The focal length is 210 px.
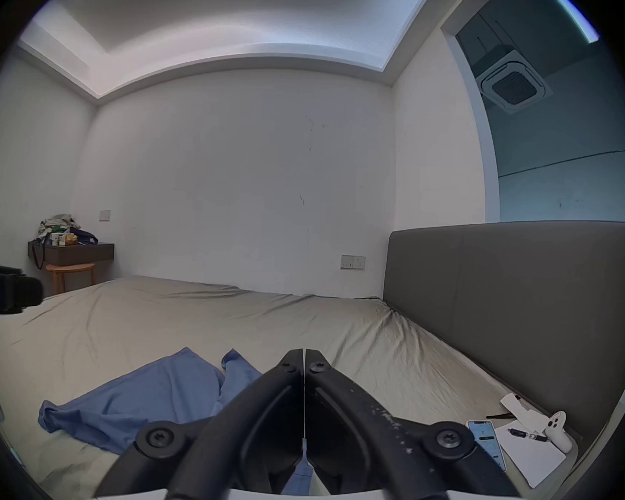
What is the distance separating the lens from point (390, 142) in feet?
4.711

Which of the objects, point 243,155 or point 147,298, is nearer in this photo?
point 147,298

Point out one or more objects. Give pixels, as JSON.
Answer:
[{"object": "phone", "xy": [487, 448]}]

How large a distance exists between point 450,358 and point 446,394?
0.236 m

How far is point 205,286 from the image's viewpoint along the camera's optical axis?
126.8 centimetres

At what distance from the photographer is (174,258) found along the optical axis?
1329 millimetres

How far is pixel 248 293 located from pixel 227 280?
0.697 ft

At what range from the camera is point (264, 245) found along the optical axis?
54.53 inches

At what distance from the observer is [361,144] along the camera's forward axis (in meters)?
1.419

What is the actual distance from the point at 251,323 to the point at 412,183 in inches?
49.09

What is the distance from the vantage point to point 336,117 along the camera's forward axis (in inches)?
55.13

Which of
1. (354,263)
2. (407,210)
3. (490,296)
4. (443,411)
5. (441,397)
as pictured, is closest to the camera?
(443,411)

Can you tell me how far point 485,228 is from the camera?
57.1 cm

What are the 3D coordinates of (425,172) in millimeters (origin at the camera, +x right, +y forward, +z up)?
(667, 1070, 467)

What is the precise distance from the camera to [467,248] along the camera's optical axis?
65.2cm

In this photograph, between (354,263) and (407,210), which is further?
(354,263)

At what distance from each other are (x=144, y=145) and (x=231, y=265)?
4.469 feet

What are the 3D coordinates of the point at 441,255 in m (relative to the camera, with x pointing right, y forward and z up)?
(0.577, 0.820, -0.016)
